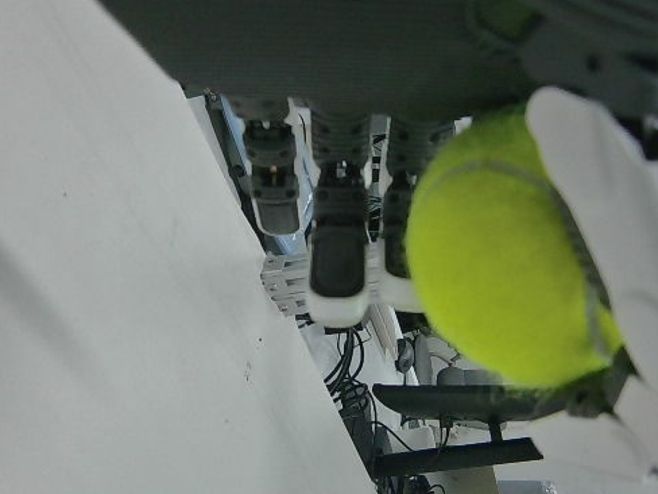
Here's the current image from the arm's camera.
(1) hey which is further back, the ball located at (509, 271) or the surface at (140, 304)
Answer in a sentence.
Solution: Looking at the ball located at (509, 271) and the surface at (140, 304), the one further back is the surface at (140, 304).
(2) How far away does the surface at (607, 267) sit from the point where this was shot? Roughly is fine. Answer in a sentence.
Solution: The surface at (607, 267) has a depth from the camera of 9 centimetres.
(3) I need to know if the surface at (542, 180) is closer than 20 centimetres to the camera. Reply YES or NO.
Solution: YES
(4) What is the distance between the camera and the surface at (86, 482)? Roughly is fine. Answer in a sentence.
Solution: The camera sees the surface at (86, 482) at a depth of 38 centimetres.
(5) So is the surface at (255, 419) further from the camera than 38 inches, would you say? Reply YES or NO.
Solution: NO
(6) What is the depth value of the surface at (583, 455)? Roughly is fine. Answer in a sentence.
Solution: In camera coordinates, the surface at (583, 455) has a depth of 11 centimetres.
